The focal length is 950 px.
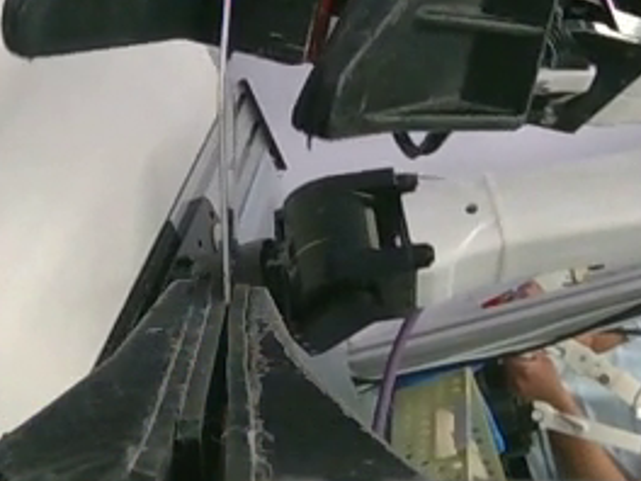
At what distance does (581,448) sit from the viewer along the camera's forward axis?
1.513m

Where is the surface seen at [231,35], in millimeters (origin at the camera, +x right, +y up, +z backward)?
(-25, 58, -266)

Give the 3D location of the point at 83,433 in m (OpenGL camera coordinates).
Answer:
(-0.021, -0.017, -0.084)

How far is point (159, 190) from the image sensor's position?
0.597 meters

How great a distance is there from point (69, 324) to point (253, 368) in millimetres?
369

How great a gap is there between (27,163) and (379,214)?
0.190 metres

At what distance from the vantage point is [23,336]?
1.360 feet

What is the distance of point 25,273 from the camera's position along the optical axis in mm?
429

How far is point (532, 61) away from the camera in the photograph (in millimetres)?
226

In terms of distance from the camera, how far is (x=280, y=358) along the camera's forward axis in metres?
0.107

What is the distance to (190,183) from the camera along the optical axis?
2.133 feet

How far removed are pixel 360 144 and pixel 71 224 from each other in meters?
0.419

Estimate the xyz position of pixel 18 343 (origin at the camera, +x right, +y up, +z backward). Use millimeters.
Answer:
(-132, -45, -409)

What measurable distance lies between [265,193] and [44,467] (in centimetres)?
73.9

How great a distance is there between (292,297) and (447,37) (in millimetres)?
335

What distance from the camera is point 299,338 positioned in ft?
1.783

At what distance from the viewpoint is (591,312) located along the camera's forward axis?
804mm
